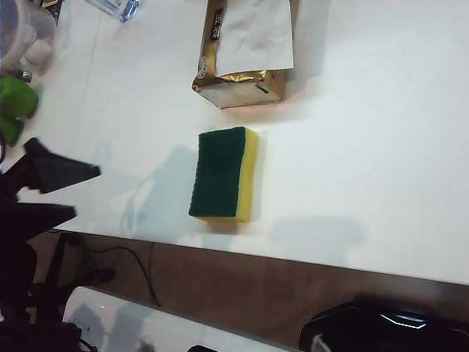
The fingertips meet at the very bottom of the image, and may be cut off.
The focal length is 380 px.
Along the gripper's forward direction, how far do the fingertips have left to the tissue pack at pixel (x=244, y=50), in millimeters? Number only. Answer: 360
